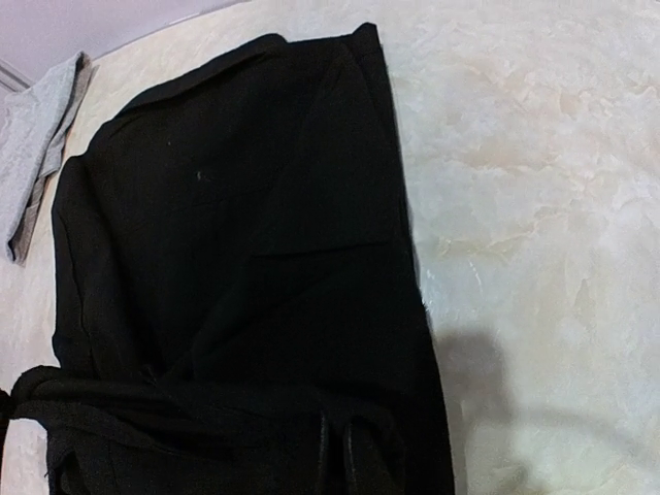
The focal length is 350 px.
Less than 12 cm between the lens and the surface at (x=260, y=198)? True or false?
=> False
How far apart are the surface at (x=103, y=244) and the surface at (x=495, y=183) in real space, point to point (cm)? Use a full sentence.
=> A straight line from the surface at (x=103, y=244) to the surface at (x=495, y=183) would be 25.8 cm long.
From where this photo was taken, how far away is the surface at (x=512, y=415) (cm)? Use a full sentence.
=> The surface at (x=512, y=415) appears at a camera distance of 14.0 cm.
In the actual world, the surface at (x=260, y=198) is how far from the surface at (x=608, y=446) (cm)? Use a full sentence.
=> The estimated distance from the surface at (x=608, y=446) to the surface at (x=260, y=198) is 23.4 cm.
Estimate how far from the lens the surface at (x=608, y=446) is. In cm, please. Use a full sentence.
=> The range from the camera to the surface at (x=608, y=446) is 11.8 cm.
Depth comparison between the surface at (x=103, y=244) and the surface at (x=495, y=183): which is farther? Use a full sentence.
=> Comparing the surface at (x=495, y=183) and the surface at (x=103, y=244), the more distant object is the surface at (x=103, y=244).
